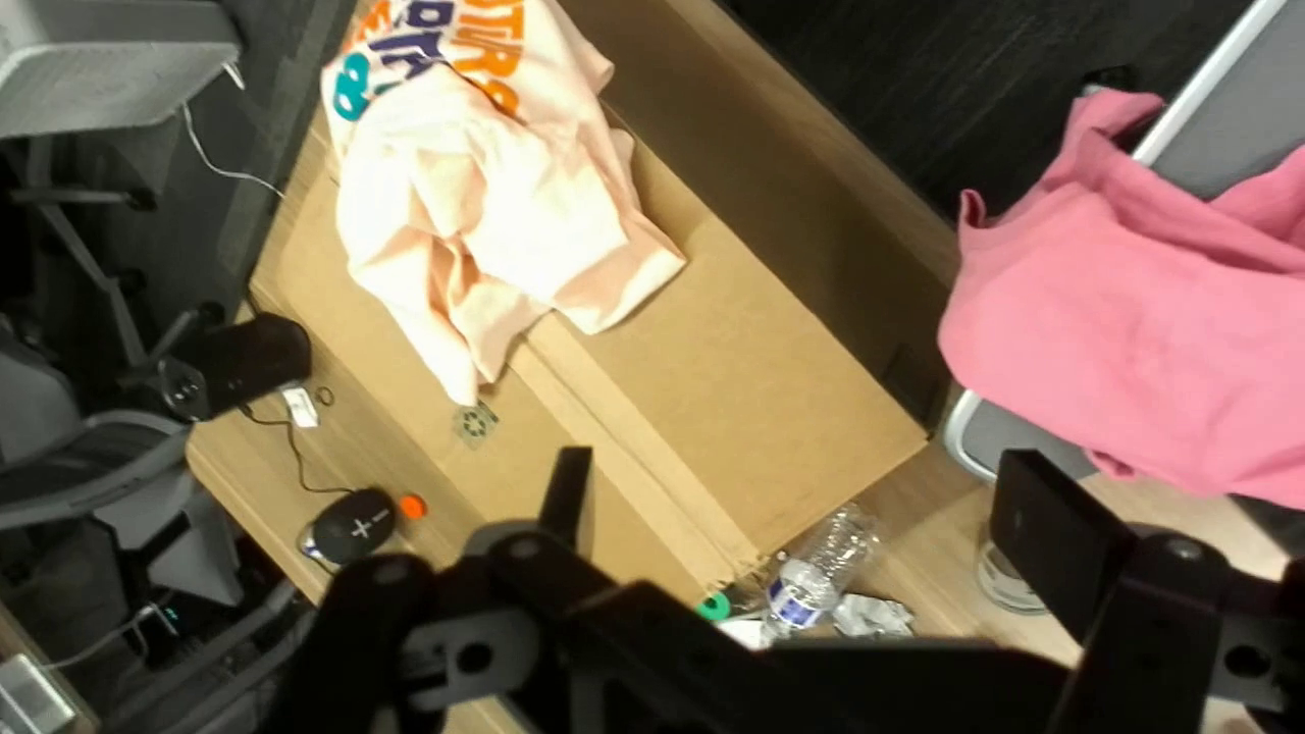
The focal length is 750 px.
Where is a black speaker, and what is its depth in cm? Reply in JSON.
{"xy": [242, 360], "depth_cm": 103.7}
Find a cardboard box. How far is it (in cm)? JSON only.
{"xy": [740, 424], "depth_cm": 51.0}
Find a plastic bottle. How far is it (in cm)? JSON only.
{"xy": [818, 572], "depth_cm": 78.8}
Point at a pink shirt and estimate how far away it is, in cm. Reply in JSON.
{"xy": [1121, 332], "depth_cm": 29.2}
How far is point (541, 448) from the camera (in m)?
0.605
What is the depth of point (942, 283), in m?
0.672
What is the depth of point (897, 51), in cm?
128.4
